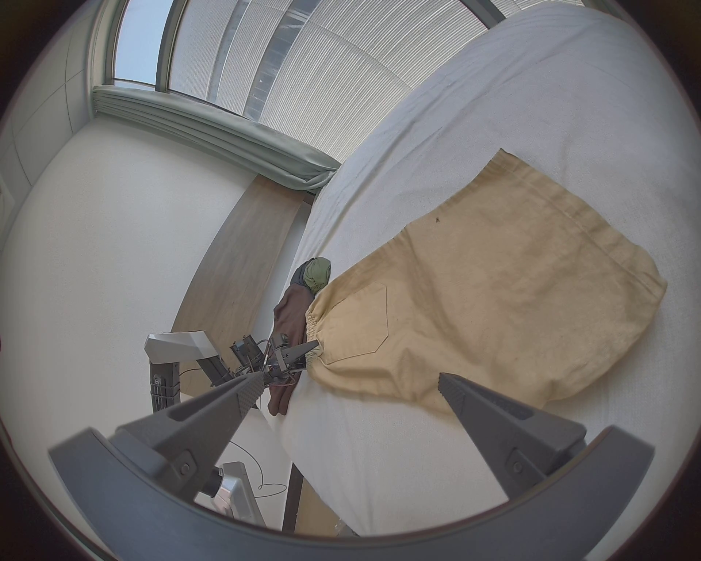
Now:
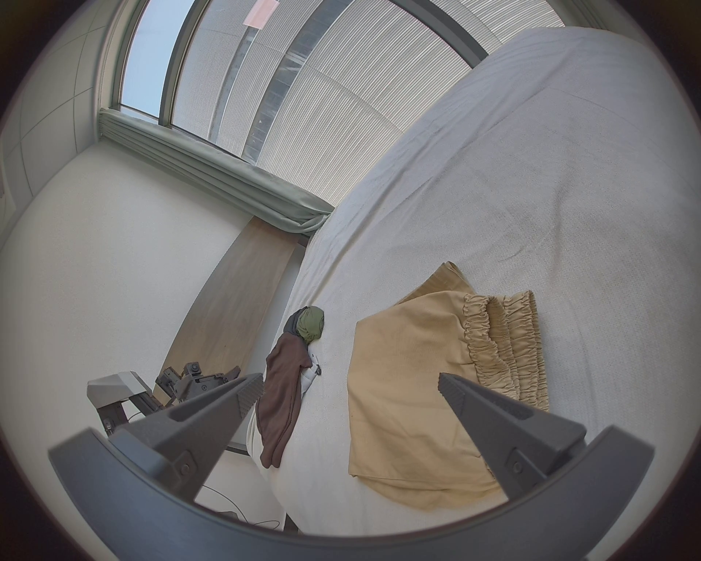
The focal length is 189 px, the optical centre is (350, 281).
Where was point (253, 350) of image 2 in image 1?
[261, 305]
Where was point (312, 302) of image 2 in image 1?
[319, 254]
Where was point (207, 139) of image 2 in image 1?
[206, 100]
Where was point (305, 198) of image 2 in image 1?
[311, 154]
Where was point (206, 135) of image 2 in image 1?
[204, 96]
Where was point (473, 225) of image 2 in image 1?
[482, 167]
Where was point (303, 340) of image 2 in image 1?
[309, 290]
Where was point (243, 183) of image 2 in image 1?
[246, 141]
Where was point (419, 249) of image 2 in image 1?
[427, 192]
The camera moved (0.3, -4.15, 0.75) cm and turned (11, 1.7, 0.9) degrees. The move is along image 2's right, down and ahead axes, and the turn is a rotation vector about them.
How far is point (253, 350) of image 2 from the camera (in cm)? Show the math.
Match in image 1: (261, 305)
Lens distortion: too large to triangulate
Depth ≈ 90.3 cm
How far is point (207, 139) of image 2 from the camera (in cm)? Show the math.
Match in image 1: (206, 100)
Lens distortion: too large to triangulate
Depth ≈ 97.1 cm
